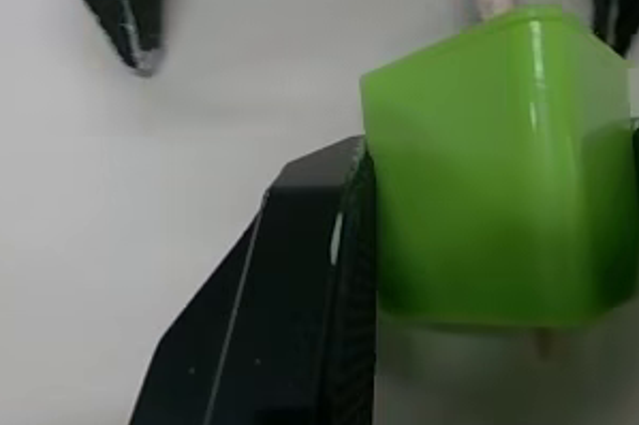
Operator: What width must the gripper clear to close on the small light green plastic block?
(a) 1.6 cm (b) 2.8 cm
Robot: b
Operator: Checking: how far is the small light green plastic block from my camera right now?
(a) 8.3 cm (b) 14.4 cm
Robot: a
